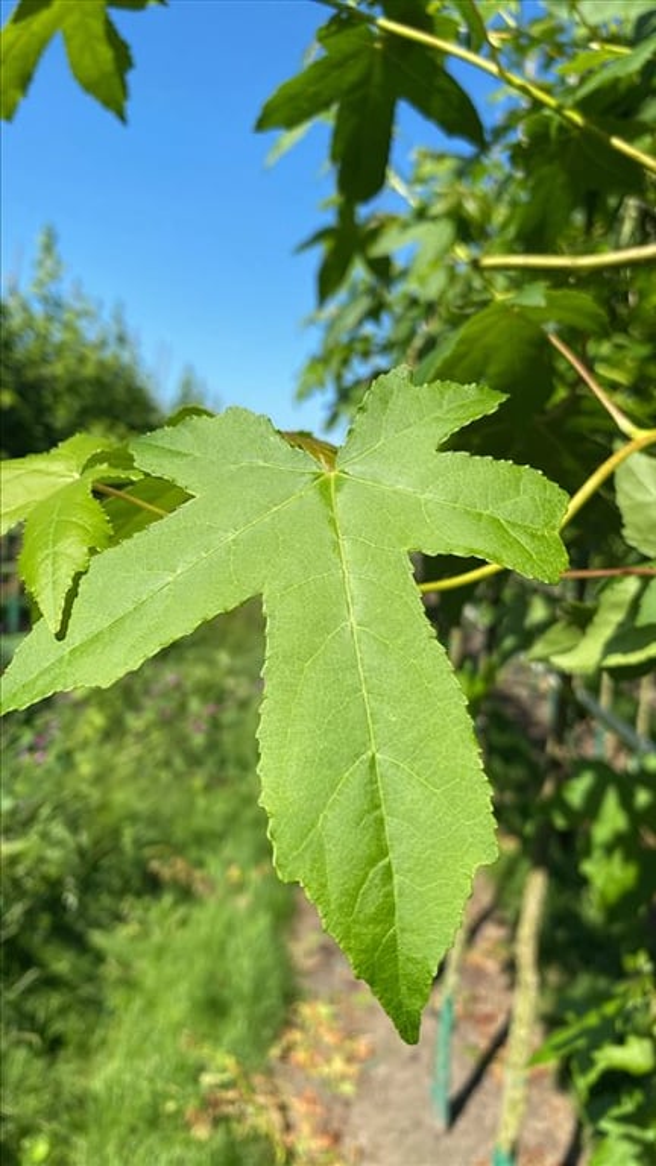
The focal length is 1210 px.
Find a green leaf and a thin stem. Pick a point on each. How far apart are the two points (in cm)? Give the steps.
Green leaf: at (365, 128), depth ≈ 42.1 cm
Thin stem: at (594, 386), depth ≈ 35.0 cm
Difference across the image ≈ 12.0 cm
Depth difference = 42.1 - 35.0 = 7.1 cm
Straight-line distance = √(difference across the image² + depth difference²) = √(12.0² + 7.1²) = 13.9 cm
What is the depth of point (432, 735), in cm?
25.0
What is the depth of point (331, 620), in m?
0.262
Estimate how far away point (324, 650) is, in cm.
25.8
